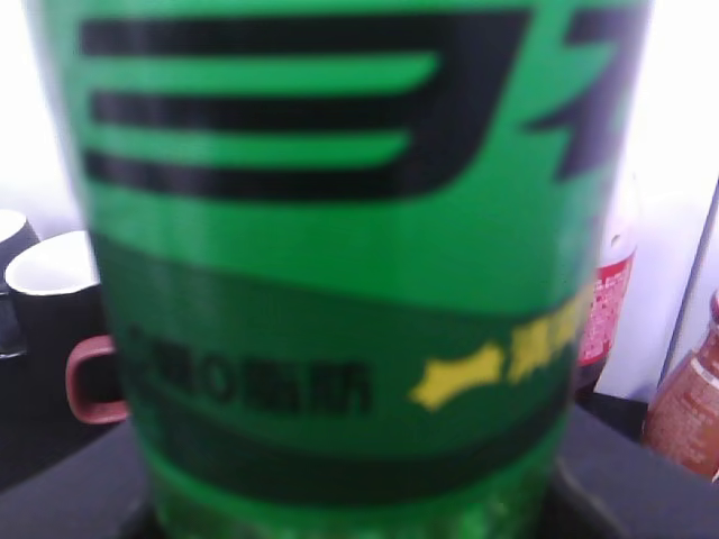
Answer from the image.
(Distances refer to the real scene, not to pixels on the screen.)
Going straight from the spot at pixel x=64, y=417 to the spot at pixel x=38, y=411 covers three centimetres.
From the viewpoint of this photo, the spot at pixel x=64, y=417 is forty-two centimetres away.
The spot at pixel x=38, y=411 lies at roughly forty-three centimetres from the camera.
